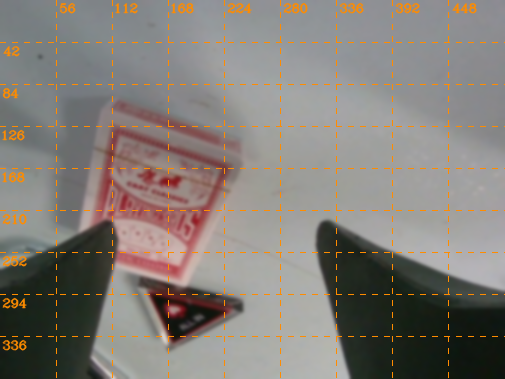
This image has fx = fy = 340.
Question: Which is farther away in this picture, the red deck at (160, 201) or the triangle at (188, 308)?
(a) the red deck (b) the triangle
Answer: b

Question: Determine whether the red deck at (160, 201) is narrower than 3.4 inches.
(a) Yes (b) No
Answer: a

